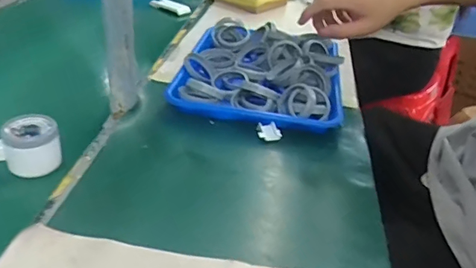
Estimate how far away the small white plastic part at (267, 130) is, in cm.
61.9
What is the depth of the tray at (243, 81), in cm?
74.9
